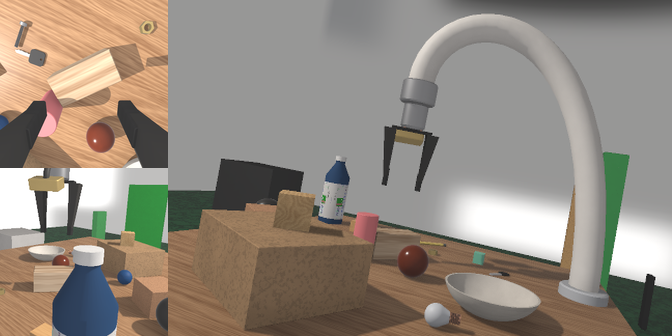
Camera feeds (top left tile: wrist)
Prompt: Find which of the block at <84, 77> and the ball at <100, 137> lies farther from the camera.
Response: the ball

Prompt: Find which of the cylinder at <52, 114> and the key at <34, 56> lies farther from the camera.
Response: the key

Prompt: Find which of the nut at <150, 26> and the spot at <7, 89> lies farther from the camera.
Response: the spot at <7, 89>

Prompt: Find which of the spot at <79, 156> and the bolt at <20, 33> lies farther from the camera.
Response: the spot at <79, 156>

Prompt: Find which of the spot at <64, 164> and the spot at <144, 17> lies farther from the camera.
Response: the spot at <64, 164>

